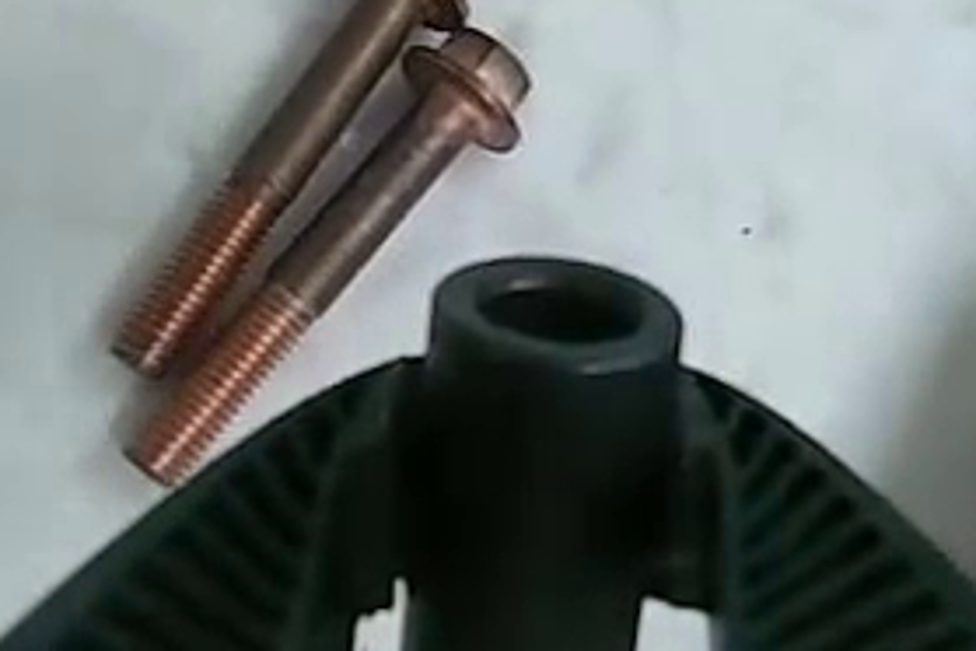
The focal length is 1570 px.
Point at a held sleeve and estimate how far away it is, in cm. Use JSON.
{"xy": [554, 530], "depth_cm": 12.0}
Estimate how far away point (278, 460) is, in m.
0.116
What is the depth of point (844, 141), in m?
0.250
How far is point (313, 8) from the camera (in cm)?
23.1
